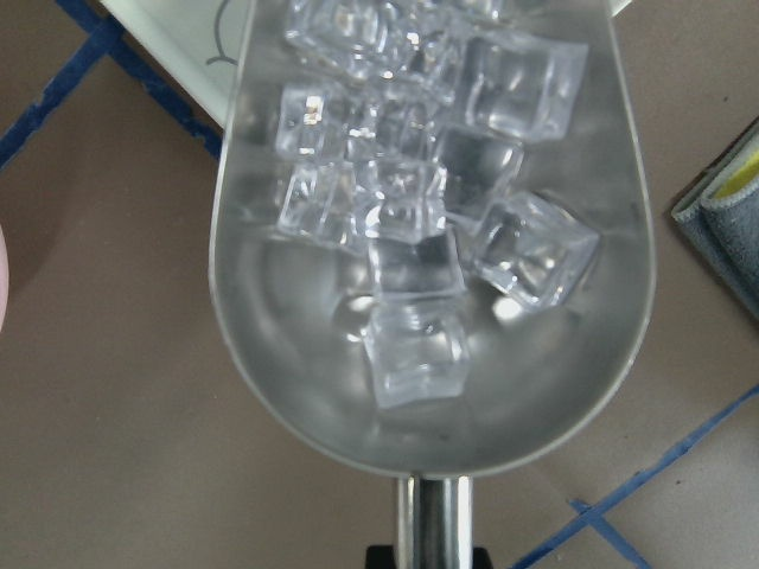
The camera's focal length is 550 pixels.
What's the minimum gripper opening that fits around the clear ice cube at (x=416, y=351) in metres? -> approx. 0.023 metres
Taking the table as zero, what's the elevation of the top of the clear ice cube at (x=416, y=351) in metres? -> approx. 0.176 metres
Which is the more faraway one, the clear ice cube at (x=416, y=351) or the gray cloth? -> the gray cloth
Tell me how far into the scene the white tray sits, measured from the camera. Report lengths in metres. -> approx. 0.255 metres
